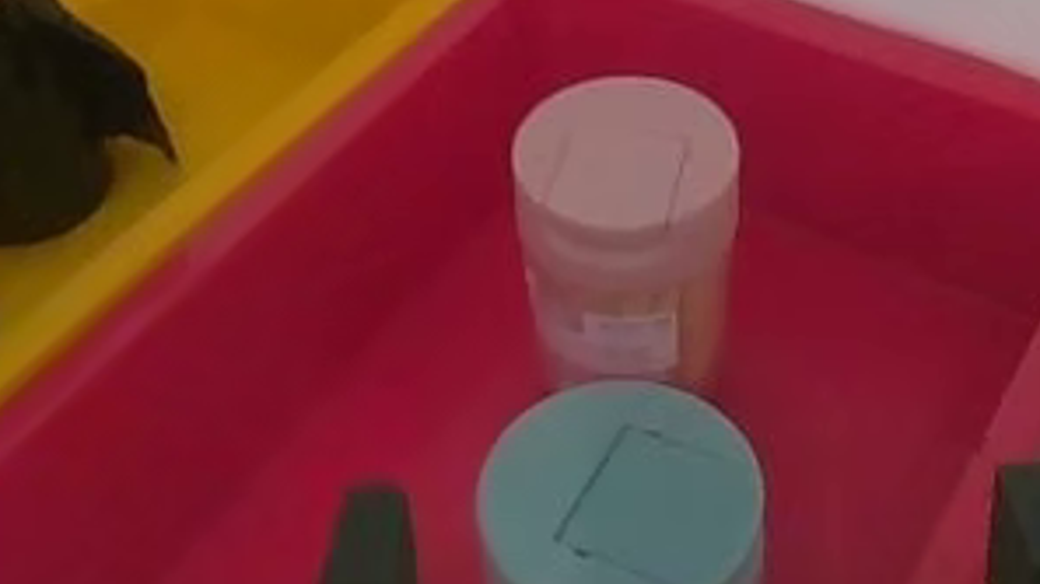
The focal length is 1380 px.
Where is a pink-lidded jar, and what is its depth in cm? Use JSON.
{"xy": [628, 162], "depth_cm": 29.6}
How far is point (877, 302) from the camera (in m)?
0.366
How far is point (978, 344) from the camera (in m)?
0.355
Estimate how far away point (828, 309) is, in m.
0.365
